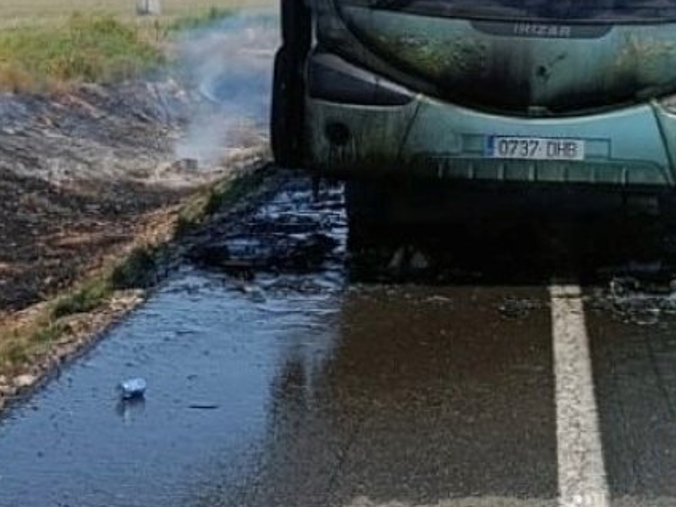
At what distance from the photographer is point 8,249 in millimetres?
12893

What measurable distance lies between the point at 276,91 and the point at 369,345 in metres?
2.12

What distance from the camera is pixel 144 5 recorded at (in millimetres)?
53621

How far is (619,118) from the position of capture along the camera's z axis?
27.2ft

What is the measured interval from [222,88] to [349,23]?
20.6 meters

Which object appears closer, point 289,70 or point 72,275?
point 289,70

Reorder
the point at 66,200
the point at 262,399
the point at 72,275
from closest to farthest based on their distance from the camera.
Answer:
the point at 262,399, the point at 72,275, the point at 66,200

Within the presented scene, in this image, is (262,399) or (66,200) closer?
(262,399)

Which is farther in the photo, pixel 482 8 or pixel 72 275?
pixel 72 275

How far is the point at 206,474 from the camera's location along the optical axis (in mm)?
5806

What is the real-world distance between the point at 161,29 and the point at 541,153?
102 feet

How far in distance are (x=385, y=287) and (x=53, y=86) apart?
13.5m

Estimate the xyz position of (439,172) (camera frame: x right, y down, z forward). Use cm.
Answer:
(52, -42, 847)

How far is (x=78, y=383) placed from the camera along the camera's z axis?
7165 mm

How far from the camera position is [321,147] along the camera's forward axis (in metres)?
8.56

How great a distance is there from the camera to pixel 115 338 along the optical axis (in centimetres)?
803

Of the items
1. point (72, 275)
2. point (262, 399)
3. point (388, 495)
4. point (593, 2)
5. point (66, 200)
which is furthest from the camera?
point (66, 200)

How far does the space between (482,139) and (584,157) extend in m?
0.54

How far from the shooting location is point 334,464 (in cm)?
585

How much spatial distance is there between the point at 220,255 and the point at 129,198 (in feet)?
21.5

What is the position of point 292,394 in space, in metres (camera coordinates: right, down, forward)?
(-0.18, 0.57, 6.82)

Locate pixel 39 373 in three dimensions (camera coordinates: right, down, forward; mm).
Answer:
(-1286, 515, 7410)

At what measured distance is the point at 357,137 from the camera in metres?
8.50
